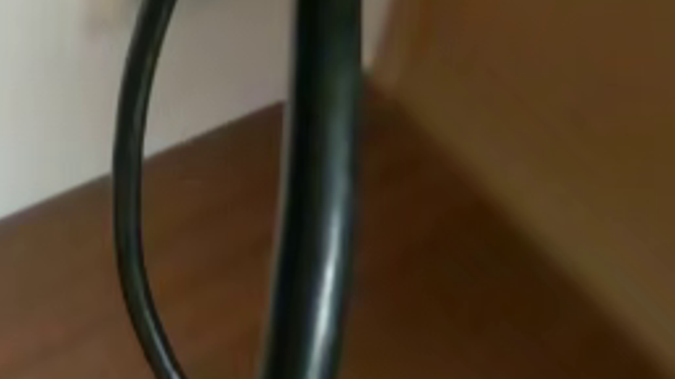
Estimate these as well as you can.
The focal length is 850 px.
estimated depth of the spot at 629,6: 494 mm.
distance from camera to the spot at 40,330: 487 mm.
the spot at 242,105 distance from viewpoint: 610 mm.
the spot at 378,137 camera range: 638 mm.
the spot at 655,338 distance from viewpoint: 565 mm.
